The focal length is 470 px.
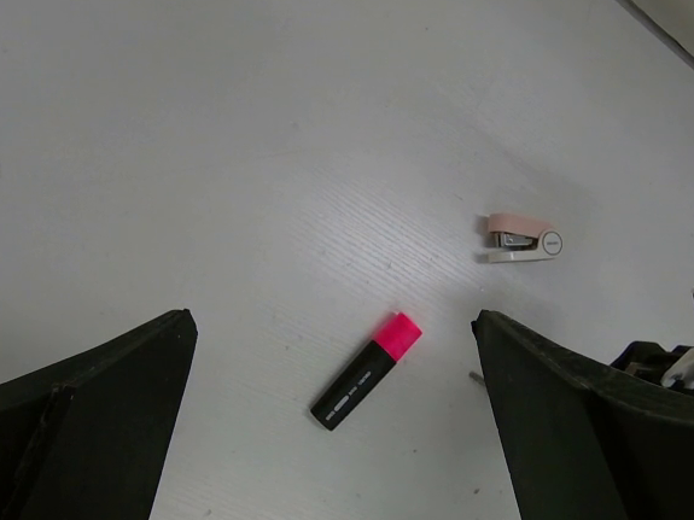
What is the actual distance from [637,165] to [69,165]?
50.4 cm

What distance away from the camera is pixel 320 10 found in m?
0.379

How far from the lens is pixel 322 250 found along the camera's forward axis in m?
0.369

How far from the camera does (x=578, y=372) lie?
9.1cm

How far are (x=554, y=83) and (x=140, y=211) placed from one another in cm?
38.3

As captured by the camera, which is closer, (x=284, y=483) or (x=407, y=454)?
(x=284, y=483)

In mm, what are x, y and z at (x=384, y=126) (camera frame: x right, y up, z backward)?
(31, 110, -390)

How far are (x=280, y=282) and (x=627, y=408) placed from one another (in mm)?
301

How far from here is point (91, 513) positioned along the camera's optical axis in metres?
0.092

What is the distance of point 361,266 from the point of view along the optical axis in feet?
1.237

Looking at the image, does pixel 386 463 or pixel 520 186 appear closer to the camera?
pixel 386 463

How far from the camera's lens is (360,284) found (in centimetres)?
37.6

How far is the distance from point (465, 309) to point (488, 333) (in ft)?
0.879

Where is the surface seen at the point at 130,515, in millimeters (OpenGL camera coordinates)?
(-50, -59, -107)

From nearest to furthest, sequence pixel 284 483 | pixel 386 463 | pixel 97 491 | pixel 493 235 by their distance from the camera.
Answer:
pixel 97 491 → pixel 284 483 → pixel 386 463 → pixel 493 235

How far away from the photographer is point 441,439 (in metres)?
0.389

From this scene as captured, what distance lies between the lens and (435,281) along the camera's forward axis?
0.395 meters

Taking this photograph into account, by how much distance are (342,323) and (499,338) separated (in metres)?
0.245

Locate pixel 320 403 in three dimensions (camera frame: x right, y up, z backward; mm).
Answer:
(-20, -108, -353)

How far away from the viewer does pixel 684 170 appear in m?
0.488

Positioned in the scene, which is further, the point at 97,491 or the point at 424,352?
the point at 424,352

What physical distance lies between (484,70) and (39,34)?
0.346m

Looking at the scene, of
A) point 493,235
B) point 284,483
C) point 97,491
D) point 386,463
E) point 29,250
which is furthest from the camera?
point 493,235
